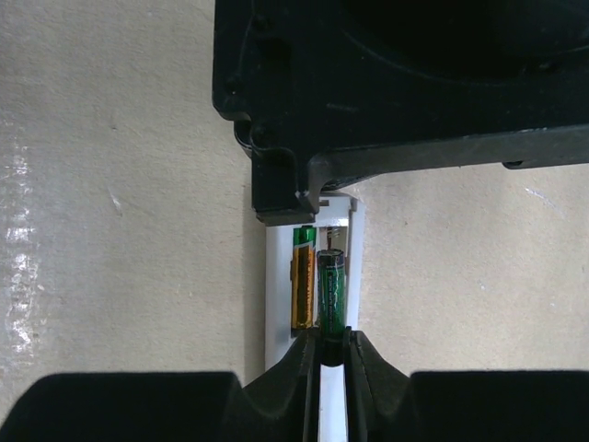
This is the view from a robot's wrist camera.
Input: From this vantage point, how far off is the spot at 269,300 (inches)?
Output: 6.2 in
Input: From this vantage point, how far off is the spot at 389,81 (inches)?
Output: 2.1 in
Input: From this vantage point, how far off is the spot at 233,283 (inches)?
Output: 6.6 in
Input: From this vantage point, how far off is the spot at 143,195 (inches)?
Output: 5.9 in
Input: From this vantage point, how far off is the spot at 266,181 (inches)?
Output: 2.4 in
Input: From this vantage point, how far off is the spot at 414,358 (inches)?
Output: 3.1 in
